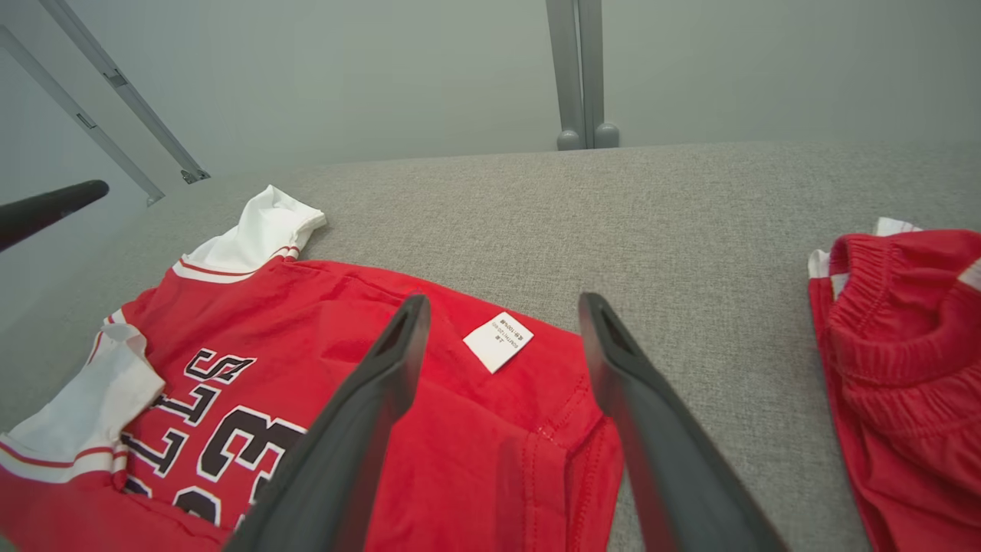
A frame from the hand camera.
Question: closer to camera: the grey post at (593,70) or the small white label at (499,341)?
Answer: small white label

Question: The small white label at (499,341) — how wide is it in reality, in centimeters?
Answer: 3

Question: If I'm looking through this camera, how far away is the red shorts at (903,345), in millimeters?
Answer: 131

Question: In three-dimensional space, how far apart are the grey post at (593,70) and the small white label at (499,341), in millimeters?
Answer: 471

